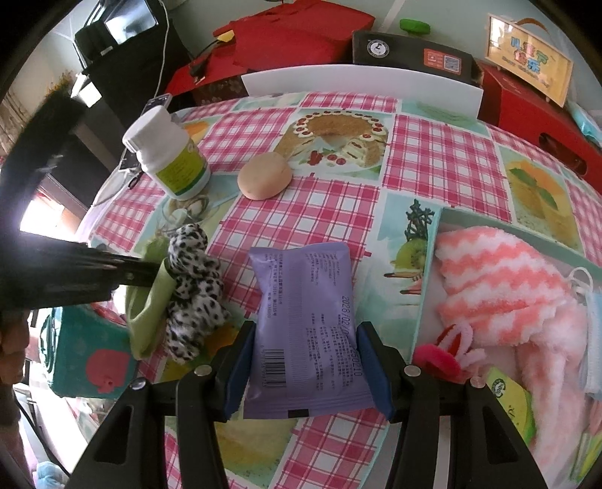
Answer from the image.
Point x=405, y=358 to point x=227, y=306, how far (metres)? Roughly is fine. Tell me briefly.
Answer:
approx 0.12 metres
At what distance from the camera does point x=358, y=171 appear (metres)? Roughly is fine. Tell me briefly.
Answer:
The depth is 0.18 metres.
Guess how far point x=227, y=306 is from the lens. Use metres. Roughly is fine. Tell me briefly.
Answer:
About 0.15 metres from the camera.
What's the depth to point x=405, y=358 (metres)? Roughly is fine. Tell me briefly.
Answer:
Depth: 0.12 metres.
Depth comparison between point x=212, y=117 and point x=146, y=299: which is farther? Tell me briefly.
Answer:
I think point x=212, y=117.
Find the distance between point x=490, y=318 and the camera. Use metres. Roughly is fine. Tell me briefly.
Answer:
Somewhere near 0.09 metres.
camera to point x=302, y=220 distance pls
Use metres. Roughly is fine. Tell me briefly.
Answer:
Approximately 0.17 metres.
